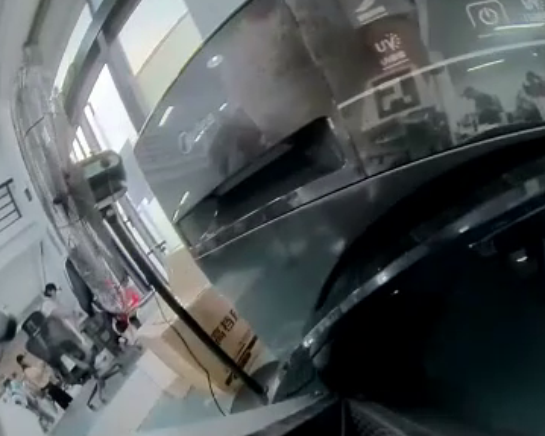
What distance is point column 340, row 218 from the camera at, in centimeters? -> 14.2 centimeters
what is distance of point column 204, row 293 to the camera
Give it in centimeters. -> 106.4 centimeters
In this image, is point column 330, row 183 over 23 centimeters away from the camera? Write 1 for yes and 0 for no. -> 0
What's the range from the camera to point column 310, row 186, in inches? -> 5.7 inches
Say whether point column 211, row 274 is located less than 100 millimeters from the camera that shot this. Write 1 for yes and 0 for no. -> 0
